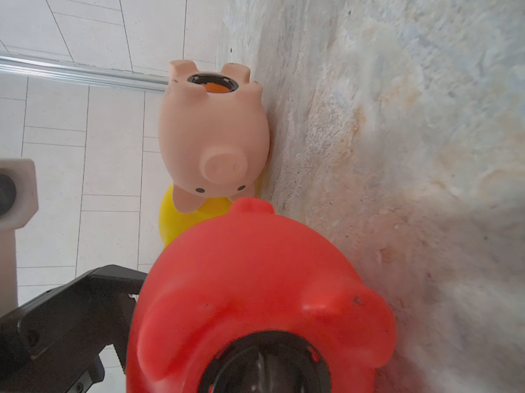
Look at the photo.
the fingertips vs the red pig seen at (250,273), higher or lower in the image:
Lower
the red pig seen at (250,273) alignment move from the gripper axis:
Left 0.5 cm, then up 3.1 cm
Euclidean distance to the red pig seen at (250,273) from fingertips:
3.2 cm
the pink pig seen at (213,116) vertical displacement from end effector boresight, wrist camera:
Up 4.2 cm
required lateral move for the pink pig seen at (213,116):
Left
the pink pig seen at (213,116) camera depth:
23.2 cm
